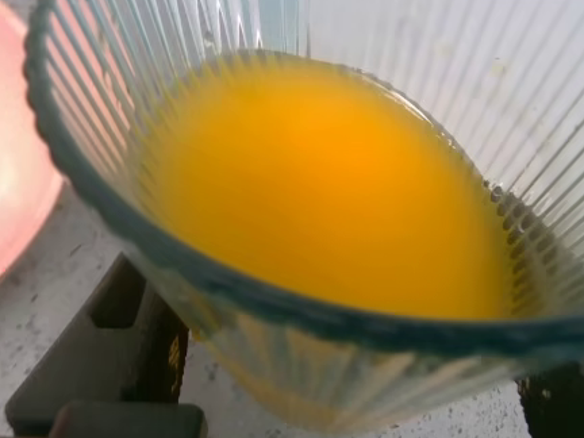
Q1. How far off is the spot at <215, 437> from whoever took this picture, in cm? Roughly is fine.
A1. 18 centimetres

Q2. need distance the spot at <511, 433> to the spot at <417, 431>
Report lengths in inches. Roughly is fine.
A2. 3 inches

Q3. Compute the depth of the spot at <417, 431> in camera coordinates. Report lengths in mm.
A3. 230 millimetres

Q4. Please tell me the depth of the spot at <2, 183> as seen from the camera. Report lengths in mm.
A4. 153 millimetres

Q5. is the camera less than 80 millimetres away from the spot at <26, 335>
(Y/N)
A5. N

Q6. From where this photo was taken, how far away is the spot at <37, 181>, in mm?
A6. 134 millimetres

